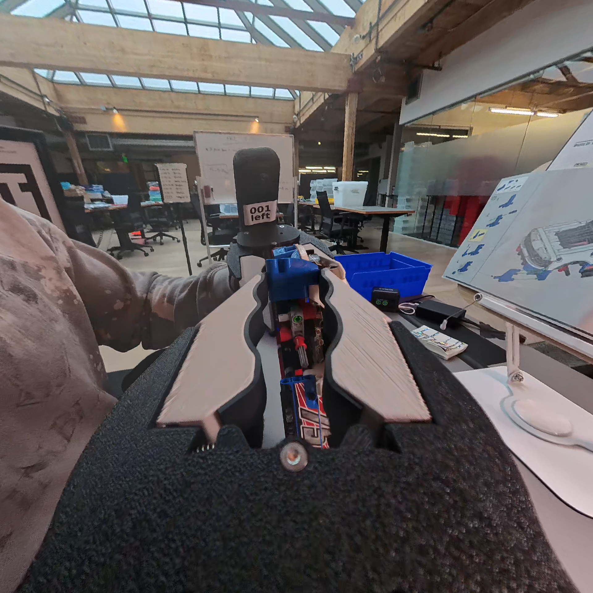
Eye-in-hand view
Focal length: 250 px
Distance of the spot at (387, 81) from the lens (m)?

Somewhere near 4.813 meters.

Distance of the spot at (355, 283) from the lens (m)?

Somewhere near 0.721 meters.

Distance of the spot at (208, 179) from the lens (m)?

Somewhere near 2.321 meters.

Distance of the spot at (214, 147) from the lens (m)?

Somewhere near 2.240 meters.

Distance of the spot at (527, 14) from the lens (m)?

Somewhere near 3.087 meters.

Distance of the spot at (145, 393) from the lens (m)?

Somewhere near 0.068 meters.

